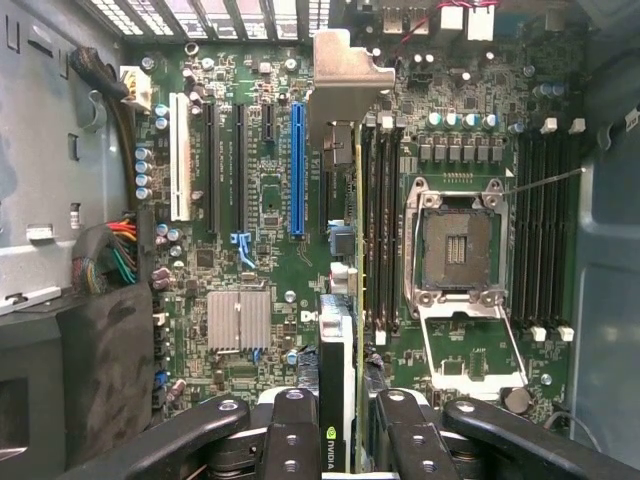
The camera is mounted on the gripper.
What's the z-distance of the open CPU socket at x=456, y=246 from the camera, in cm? 28.7cm
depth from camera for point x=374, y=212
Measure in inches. 11.1in
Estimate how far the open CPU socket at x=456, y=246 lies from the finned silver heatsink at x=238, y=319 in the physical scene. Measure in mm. 167mm
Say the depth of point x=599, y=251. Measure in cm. 27.0cm
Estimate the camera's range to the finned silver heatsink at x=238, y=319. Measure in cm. 28.5cm
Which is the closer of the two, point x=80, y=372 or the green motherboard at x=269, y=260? point x=80, y=372
